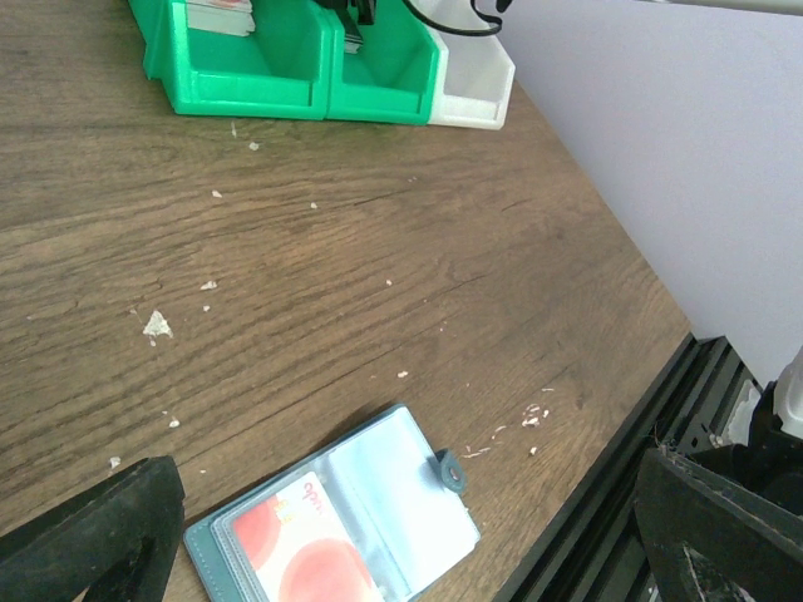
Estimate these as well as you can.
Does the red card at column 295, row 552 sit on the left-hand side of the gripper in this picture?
Yes.
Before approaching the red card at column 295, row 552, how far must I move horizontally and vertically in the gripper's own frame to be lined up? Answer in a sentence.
Aligning the claw with the red card at column 295, row 552 in the gripper frame takes 6.0 centimetres left and 15.6 centimetres down.
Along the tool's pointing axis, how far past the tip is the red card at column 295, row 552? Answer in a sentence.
Measured along the approach axis, the fingertips are short of the red card at column 295, row 552 by 10.8 centimetres.
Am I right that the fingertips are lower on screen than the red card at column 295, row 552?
No.
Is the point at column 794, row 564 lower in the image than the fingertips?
Yes.
